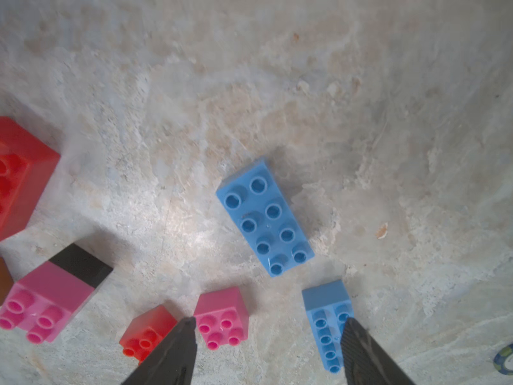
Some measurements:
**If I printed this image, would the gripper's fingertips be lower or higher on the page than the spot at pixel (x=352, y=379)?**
Higher.

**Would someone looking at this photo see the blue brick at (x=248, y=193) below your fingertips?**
No.

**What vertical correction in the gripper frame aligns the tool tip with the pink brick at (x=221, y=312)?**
Down 1.7 inches.

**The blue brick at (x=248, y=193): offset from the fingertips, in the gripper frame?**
Left 0.4 inches, up 1.5 inches and forward 1.9 inches.

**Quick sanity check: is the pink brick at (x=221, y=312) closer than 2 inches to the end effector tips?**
No.

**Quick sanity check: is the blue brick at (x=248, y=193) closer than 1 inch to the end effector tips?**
No.

